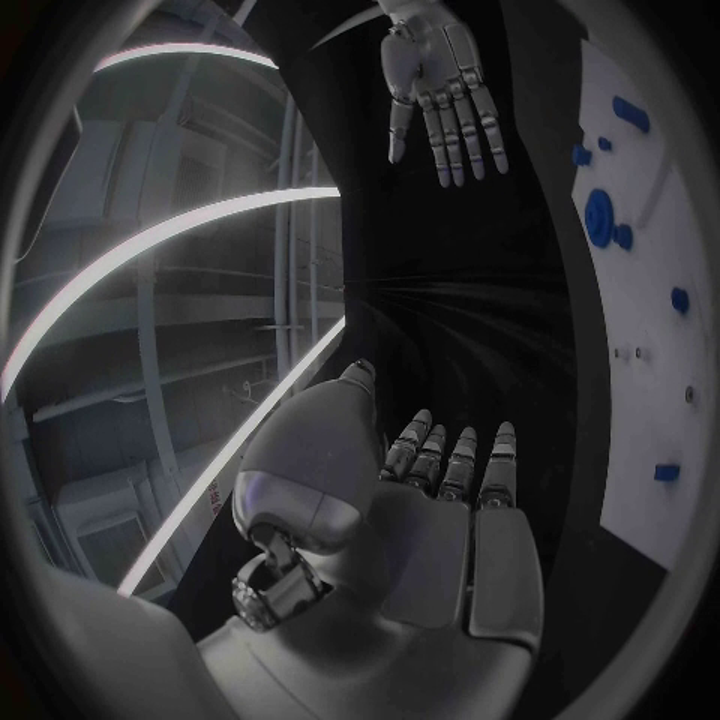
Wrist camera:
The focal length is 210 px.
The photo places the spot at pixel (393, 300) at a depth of 1.3 m.
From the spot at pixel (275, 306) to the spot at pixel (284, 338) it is 0.3 m.
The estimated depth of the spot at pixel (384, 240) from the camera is 1.3 m.
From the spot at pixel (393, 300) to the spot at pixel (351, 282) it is 0.4 m.
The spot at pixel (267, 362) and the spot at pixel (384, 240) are 2.0 m apart.
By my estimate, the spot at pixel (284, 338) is 2.4 m from the camera.
